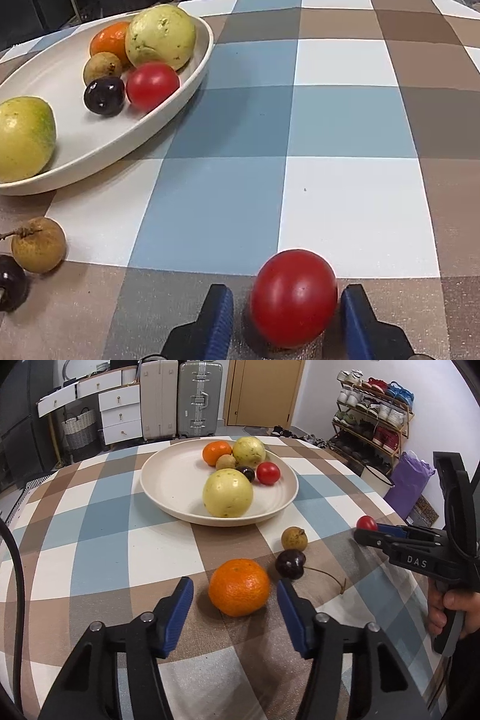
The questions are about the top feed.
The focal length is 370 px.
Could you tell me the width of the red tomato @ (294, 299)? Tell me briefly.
Maybe 1.2 inches.
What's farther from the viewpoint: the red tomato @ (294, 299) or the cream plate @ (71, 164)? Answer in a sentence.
The farther one is the cream plate.
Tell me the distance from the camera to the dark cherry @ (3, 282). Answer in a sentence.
It's roughly 5.6 inches from the lens.
